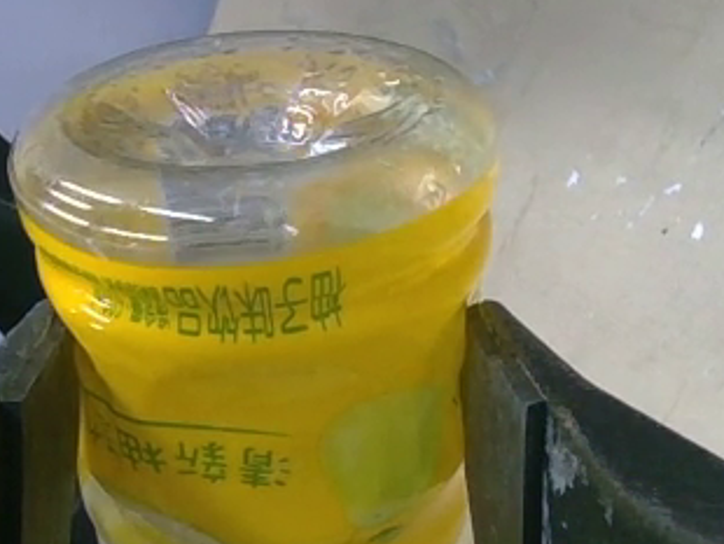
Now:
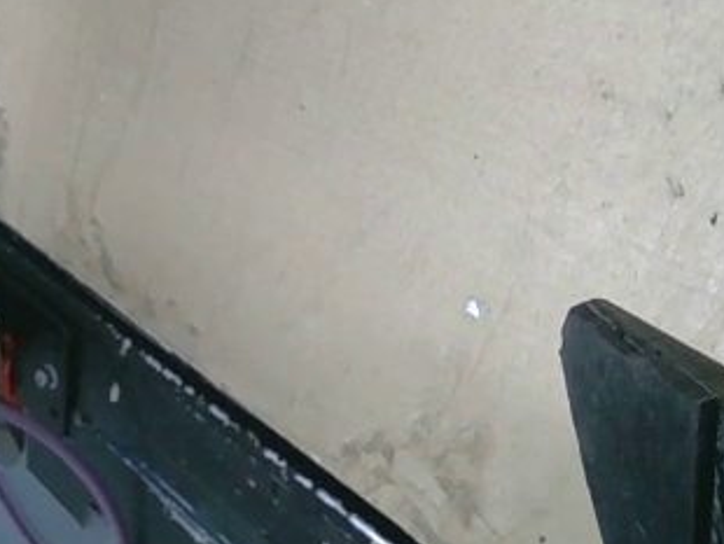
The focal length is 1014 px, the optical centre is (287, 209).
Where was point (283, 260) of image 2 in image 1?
out of view
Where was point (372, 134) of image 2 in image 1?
hidden
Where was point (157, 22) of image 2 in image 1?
hidden
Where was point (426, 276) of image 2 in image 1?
out of view
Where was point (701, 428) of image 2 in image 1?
on the gripper
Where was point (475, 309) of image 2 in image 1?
out of view
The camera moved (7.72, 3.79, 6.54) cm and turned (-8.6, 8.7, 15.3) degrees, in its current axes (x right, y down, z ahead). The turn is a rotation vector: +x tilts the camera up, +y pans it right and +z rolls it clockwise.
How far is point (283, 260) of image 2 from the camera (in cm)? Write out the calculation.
Match in image 1: out of view, so can't triangulate
Estimated depth ≈ 39.9 cm
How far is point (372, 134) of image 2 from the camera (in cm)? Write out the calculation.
Match in image 1: hidden, so can't triangulate
Estimated depth ≈ 35.2 cm
